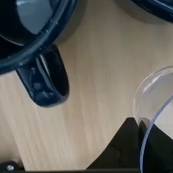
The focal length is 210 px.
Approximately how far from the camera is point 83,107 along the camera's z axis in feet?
0.63

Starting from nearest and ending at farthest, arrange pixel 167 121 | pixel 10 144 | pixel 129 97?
pixel 167 121 → pixel 129 97 → pixel 10 144

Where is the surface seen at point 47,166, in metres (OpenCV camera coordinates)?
(-0.036, 0.076, 0.208)

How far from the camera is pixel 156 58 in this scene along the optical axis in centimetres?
17.7

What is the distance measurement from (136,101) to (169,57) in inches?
1.90

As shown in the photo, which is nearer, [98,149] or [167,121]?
[167,121]

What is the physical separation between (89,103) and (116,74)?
3.5 cm

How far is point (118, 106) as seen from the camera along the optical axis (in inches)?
7.43

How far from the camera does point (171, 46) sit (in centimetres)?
17.4

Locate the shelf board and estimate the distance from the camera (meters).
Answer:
[103,95], 0.188 meters

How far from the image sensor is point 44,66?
12.4 centimetres

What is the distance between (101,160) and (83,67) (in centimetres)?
12.7

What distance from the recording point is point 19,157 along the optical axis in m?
0.37

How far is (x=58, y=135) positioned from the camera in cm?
20.0

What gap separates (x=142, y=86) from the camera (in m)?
0.18

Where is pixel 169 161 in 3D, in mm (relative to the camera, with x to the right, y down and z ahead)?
(25, 23, 61)

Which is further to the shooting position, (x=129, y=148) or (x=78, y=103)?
(x=78, y=103)
